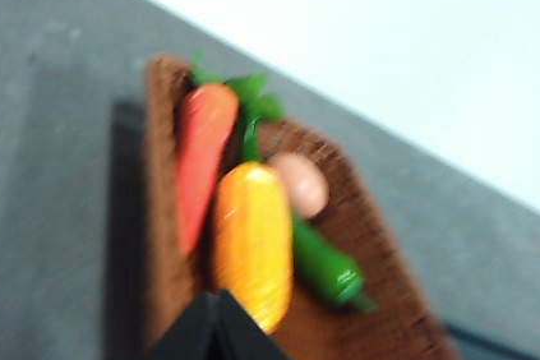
Input: Reading the image line by line, starting at the top like a page of text, which of the green vegetable at x=327, y=266 or the red-orange carrot at x=206, y=157 comes earlier? Answer in JSON.
Output: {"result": "the red-orange carrot"}
Input: Which direction, left or right, do you sweep the green vegetable at x=327, y=266 to get it farther from the gripper, as the camera sees it? Answer in JSON.
Output: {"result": "right"}
Input: If this image were projected onto a thin translucent screen, which side of the red-orange carrot at x=206, y=157 would the green vegetable at x=327, y=266 seem to be on, right or left, to someone standing beside the projector? Answer in JSON.
Output: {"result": "right"}
